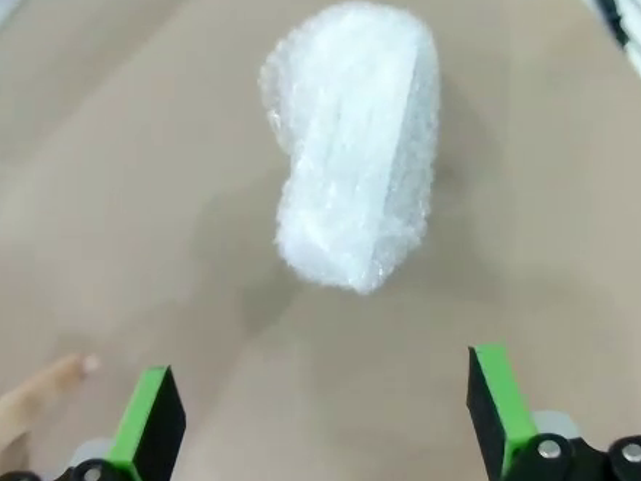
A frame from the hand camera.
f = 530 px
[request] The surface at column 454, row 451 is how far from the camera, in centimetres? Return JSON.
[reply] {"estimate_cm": 34}
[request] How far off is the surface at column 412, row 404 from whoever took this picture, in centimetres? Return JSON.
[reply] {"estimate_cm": 34}
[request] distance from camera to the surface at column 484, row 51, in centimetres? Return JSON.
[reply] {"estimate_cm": 31}
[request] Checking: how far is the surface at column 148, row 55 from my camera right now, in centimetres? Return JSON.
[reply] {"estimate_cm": 36}
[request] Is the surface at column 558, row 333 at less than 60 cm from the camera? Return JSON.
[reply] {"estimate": true}
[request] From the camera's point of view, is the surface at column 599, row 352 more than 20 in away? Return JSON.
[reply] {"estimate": false}
